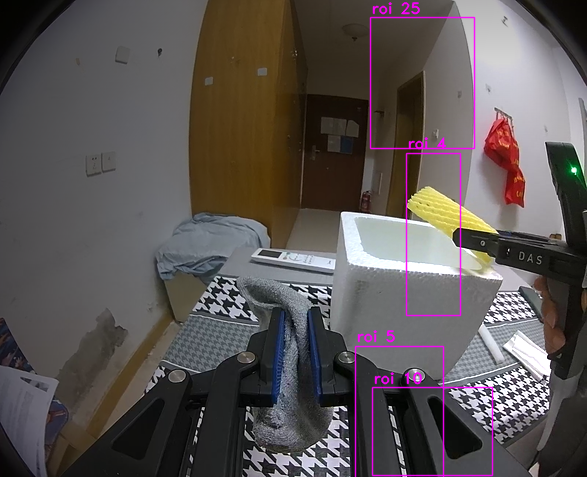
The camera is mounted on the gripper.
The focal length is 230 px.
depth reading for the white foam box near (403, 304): 18.2 cm
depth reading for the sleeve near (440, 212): 20.3 cm
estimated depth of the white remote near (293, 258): 50.6 cm
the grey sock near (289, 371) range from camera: 8.8 cm
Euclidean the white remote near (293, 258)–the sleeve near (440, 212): 34.6 cm
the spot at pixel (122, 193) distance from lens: 78.7 cm
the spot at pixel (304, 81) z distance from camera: 265.1 cm
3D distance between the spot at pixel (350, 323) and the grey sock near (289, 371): 12.3 cm
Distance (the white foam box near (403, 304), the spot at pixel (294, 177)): 258.8 cm
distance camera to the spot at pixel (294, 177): 257.8 cm
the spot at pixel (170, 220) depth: 123.2 cm
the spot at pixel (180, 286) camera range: 111.8 cm
